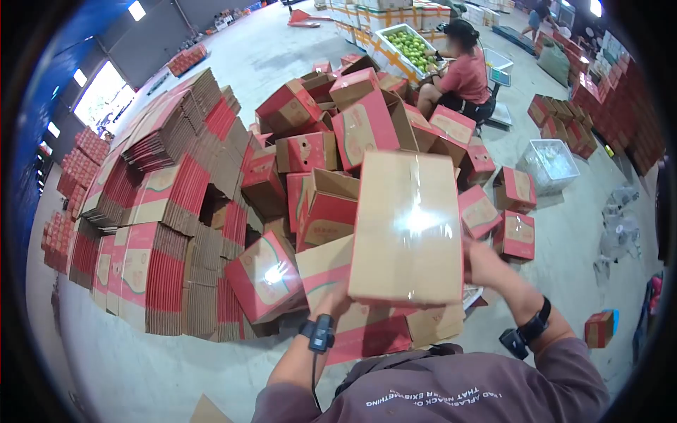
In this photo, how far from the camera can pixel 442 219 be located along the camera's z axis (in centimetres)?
31.8

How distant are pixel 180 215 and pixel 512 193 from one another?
1803mm

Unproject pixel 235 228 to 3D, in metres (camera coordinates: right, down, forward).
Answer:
(-0.518, 0.075, 0.967)

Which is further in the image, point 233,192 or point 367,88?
point 367,88

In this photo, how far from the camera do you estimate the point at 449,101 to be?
134.7 cm

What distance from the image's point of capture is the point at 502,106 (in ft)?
5.452

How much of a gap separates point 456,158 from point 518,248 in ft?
2.309

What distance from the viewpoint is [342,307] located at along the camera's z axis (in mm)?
432

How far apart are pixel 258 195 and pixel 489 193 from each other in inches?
61.62

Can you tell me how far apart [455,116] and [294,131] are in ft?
3.289

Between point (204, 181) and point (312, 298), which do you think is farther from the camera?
point (204, 181)

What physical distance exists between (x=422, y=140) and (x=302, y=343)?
40.48 inches

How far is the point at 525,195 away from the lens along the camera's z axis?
1.106 metres

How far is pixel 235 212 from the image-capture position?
967 millimetres

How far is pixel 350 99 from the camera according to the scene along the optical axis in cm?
123.1

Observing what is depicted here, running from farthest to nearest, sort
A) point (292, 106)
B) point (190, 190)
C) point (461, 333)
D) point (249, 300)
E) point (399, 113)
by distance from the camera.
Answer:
point (292, 106), point (399, 113), point (249, 300), point (190, 190), point (461, 333)

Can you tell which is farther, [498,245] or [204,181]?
[498,245]

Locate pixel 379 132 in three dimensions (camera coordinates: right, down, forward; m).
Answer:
(0.142, -0.304, 0.777)

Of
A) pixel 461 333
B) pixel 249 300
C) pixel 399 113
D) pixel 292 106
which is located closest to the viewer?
pixel 461 333

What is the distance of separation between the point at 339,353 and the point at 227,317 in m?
0.548

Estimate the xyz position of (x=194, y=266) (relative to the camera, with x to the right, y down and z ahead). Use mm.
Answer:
(-544, 200, 646)

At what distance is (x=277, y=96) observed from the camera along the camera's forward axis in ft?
3.399

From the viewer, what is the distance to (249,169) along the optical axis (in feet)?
3.501
